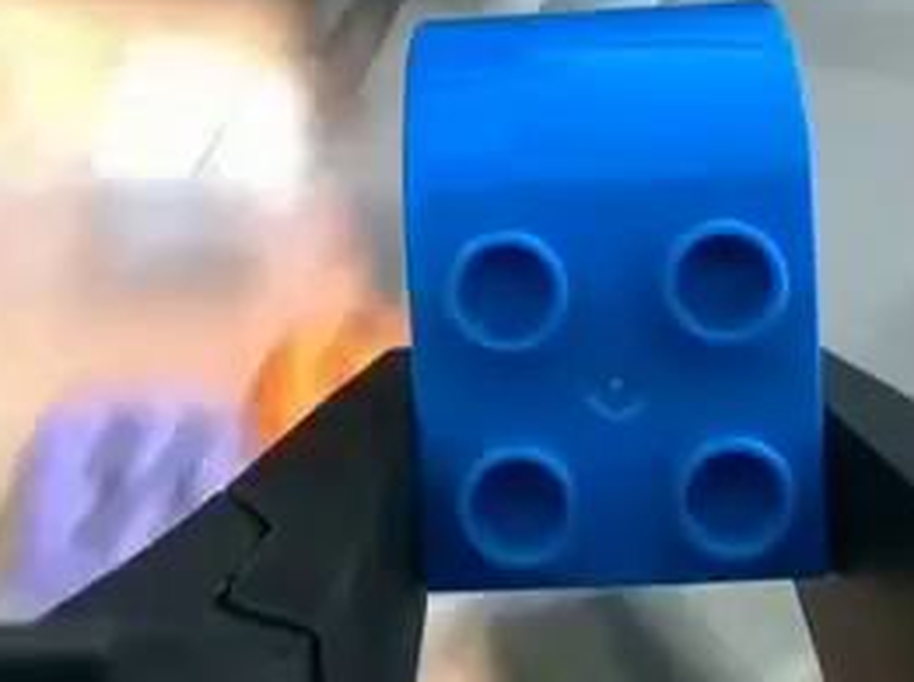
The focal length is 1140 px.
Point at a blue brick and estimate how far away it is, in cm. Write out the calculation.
Position in the image: (607, 302)
Endpoints: (601, 13), (623, 586)
Span in pixels = sqrt((623 - 601)**2 + (586 - 13)**2) = 573 px
Real span ~ 4.5 cm
Distance from the camera = focal length * real span / span in pixels = 1140 * 4.5 / 573 = 9.0 cm
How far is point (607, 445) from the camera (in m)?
0.086
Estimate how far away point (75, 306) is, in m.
0.551
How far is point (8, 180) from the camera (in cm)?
57.6
